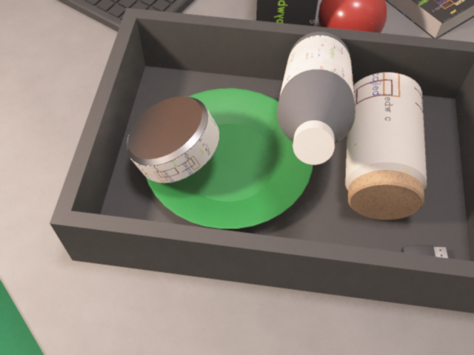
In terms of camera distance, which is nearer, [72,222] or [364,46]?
[72,222]

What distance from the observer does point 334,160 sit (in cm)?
57.2

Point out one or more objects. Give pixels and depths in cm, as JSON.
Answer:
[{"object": "plate", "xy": [240, 166], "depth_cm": 56.3}, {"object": "jar", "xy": [386, 148], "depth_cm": 49.2}]

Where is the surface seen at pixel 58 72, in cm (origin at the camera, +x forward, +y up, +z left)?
(63.9, 12.1, 20.7)

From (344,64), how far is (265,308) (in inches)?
9.07

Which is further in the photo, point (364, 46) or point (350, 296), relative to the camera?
point (364, 46)

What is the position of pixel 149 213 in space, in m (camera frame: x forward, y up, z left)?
(0.538, -0.035, 0.085)

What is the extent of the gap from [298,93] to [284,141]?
0.136m

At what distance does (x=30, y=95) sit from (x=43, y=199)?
0.461ft

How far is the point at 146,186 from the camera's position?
0.554 metres

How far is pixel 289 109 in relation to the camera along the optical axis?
1.441ft

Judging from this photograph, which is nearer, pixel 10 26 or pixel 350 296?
pixel 350 296

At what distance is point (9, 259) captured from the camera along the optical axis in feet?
1.690

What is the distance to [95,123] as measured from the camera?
506 mm

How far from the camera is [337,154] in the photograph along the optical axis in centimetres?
57.6

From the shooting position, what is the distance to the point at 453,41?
564 mm

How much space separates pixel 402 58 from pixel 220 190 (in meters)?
0.235

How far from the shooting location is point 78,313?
0.488m
